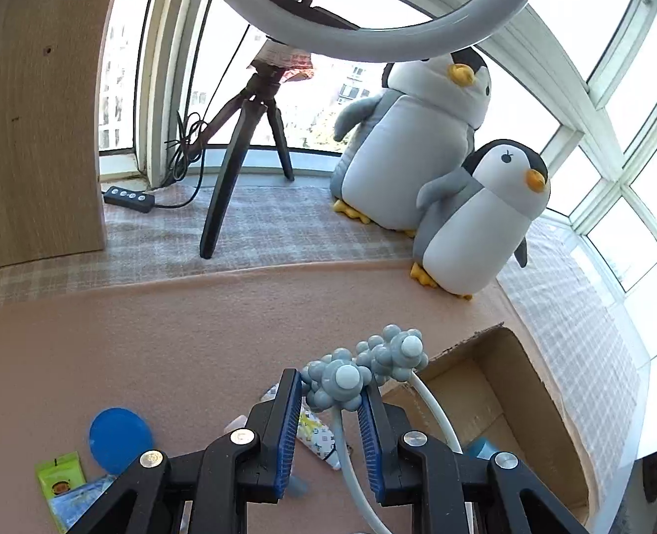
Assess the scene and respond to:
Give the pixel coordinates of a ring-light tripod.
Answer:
[238,159]

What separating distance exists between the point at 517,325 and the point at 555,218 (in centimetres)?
92.0

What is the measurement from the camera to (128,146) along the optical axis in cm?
32.5

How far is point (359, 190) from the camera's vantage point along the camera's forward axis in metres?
0.40

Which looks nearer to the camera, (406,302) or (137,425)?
(137,425)

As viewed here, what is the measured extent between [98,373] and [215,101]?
1.037ft

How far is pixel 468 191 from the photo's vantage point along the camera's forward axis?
305 millimetres

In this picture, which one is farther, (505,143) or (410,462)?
(505,143)

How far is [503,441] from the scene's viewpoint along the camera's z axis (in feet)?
0.83

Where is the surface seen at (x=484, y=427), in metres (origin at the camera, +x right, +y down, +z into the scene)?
(0.164, 0.163, 0.255)

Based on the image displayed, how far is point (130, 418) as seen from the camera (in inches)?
6.26

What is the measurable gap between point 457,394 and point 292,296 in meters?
0.20

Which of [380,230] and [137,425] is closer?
[137,425]

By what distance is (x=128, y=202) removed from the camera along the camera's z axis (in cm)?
29.5

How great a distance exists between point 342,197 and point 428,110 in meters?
0.17

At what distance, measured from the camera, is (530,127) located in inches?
22.95

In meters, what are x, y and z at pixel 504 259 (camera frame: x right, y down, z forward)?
(0.217, -0.014, 0.330)

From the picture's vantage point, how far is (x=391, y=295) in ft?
1.12
